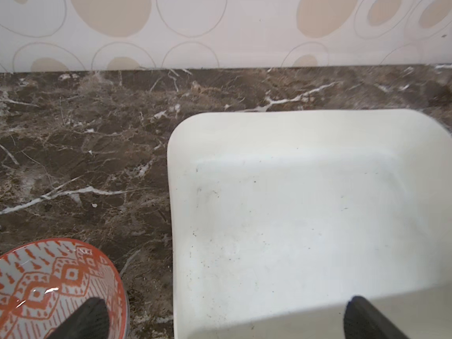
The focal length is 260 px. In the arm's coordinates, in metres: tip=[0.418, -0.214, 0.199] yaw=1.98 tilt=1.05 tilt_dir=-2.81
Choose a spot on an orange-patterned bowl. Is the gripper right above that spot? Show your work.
Orange-patterned bowl: at (13, 308)
Spot straight below the gripper: (192, 337)
Gap right in the image: about -0.147 m
Gap up in the image: about 0.017 m
Image right, in the arm's axes = (cos(yaw), sin(yaw)) = (cos(1.98), sin(1.98)) = (-0.398, 0.917)
Image up, in the arm's axes = (-sin(yaw), cos(yaw)) = (-0.917, -0.398)
Move = gap right * image right + gap up * image up = -0.147 * (-0.398, 0.917) + 0.017 * (-0.917, -0.398) = (0.043, -0.142) m
New position = tip + move = (0.418, -0.214) + (0.043, -0.142) = (0.461, -0.356) m
Length of the move = sqrt(0.043^2 + (-0.142)^2) = 0.148 m
Lined up (within 0.02 m)? 0.148 >= 0.02, so no
